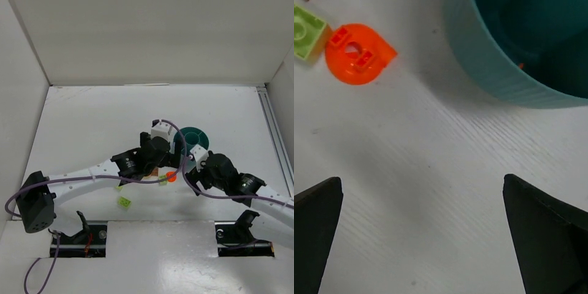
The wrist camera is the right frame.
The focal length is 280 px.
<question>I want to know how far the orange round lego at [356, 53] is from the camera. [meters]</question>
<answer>Around 0.216 m</answer>
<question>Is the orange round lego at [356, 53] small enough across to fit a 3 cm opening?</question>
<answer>No</answer>
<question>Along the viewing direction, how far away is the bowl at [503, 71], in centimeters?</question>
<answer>Around 15.3 cm</answer>
